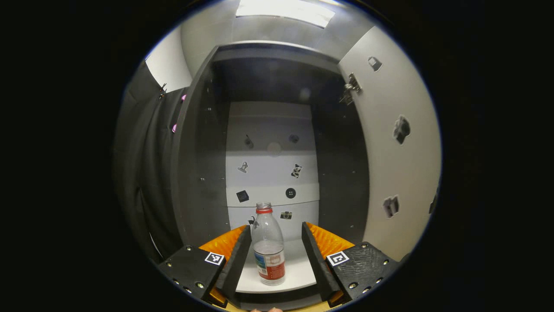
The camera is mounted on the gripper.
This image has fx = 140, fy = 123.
Q: is point (351,165) closer than 0.68 m to the camera
A: yep
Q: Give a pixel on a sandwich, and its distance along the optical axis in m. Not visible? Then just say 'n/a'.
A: n/a
Q: How far from the open dark cabinet at (198,173) is point (221,253) in m? No need to be exact. Not visible? Then just say 'n/a'.
A: 0.18 m
Q: At which pixel can you see any cabinet door, and how far away, in m? Not visible? Then just say 'n/a'.
A: (394,151), 0.19 m
